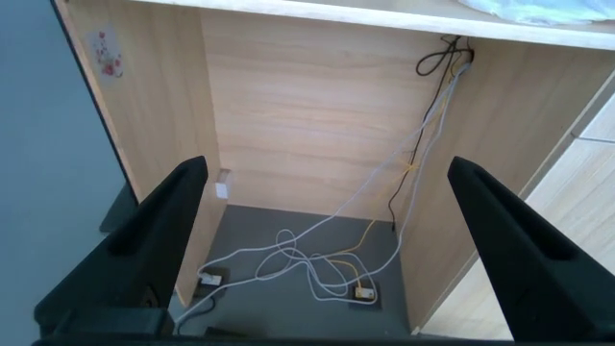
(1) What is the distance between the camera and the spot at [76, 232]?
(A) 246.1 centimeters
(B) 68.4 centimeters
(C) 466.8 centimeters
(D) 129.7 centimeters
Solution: (D)
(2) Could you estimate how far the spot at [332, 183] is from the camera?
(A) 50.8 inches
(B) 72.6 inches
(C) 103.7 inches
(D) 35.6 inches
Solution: (A)
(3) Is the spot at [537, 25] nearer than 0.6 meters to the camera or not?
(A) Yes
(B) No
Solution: (A)
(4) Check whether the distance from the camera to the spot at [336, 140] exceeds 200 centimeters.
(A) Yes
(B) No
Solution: (B)
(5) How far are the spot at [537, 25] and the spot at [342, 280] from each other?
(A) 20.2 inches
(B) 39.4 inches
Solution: (B)
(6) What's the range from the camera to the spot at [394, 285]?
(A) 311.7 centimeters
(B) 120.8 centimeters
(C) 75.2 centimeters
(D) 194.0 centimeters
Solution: (B)
